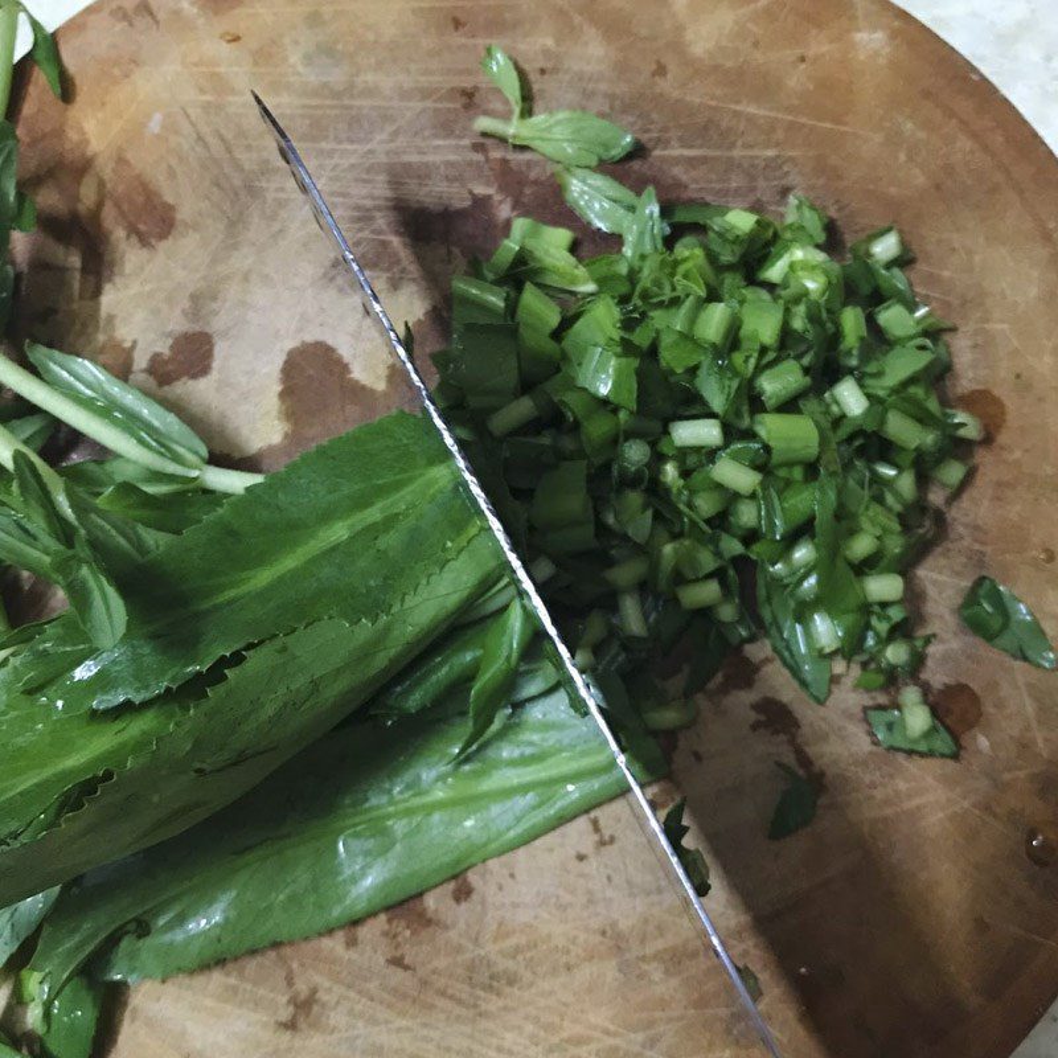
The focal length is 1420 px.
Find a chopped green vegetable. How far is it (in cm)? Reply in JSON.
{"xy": [684, 852], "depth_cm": 27.9}
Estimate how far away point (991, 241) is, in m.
0.297
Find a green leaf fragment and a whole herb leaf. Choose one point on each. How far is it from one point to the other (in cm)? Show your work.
Green leaf fragment: pixel (792, 804), depth ≈ 28.6 cm
Whole herb leaf: pixel (335, 840), depth ≈ 28.4 cm
Gap across the image ≈ 9.2 cm
Depth gap = 28.6 − 28.4 = 0.2 cm
Straight-line distance = √(gap across the image² + depth gap²) = √(9.2² + 0.2²) = 9.2 cm
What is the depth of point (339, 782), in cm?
28.5
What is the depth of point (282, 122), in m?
0.310
